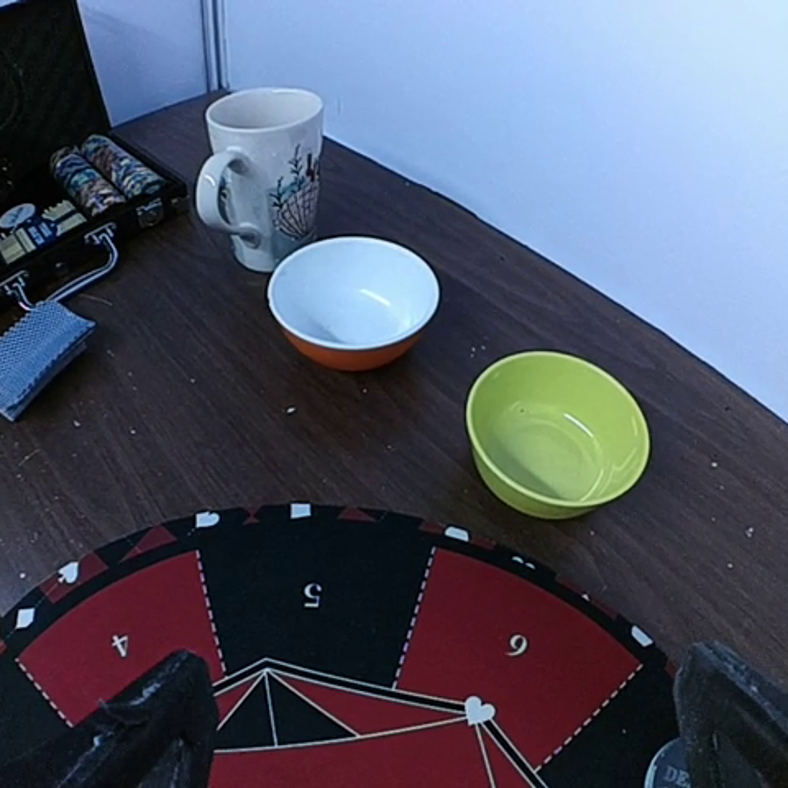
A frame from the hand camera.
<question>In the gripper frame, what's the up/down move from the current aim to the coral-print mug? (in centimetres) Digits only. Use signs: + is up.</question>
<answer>+7.8</answer>
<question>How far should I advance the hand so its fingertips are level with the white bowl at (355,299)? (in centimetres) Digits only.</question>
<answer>34.5</answer>
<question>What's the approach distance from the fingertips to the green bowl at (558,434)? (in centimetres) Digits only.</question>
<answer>26.2</answer>
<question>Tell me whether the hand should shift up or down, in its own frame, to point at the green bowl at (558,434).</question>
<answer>down</answer>
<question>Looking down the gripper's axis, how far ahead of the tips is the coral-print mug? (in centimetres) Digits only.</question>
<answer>35.1</answer>
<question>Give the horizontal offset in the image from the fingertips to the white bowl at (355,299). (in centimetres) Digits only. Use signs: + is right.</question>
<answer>-6.4</answer>
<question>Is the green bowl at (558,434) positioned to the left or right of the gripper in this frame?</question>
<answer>right</answer>
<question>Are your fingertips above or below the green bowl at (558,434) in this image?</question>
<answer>below</answer>
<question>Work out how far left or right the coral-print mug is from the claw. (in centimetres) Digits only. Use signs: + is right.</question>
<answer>-13.5</answer>
